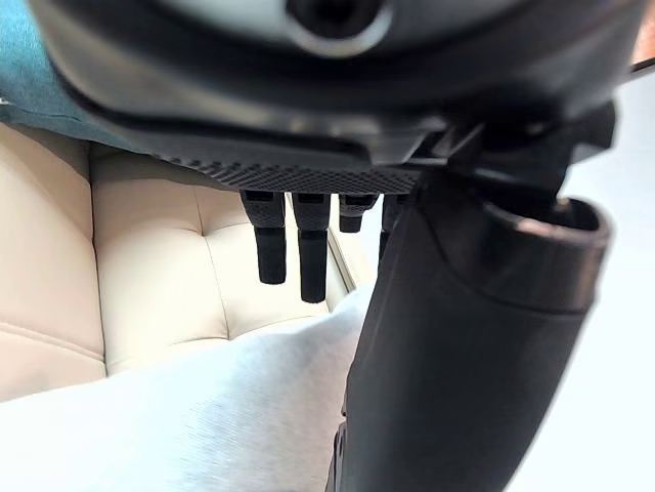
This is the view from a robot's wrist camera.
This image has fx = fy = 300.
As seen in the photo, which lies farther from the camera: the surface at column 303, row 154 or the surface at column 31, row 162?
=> surface at column 31, row 162
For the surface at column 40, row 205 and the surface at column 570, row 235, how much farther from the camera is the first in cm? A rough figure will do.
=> 36
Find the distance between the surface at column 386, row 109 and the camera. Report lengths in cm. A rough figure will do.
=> 5
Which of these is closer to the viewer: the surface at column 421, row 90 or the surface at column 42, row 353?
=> surface at column 421, row 90
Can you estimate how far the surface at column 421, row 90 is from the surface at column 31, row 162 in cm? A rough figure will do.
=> 57
